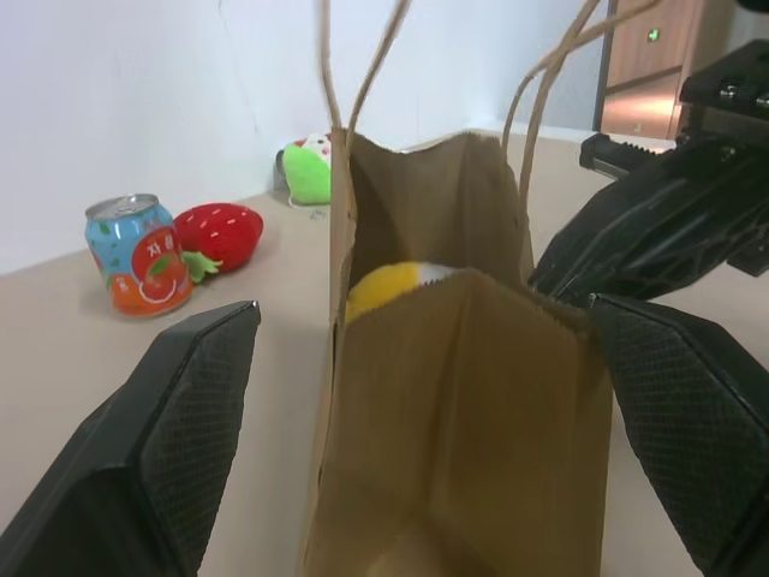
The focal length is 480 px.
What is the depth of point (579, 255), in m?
0.131
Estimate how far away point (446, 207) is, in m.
0.242
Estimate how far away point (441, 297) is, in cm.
11.7
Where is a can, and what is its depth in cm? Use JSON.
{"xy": [132, 239], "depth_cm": 36.0}
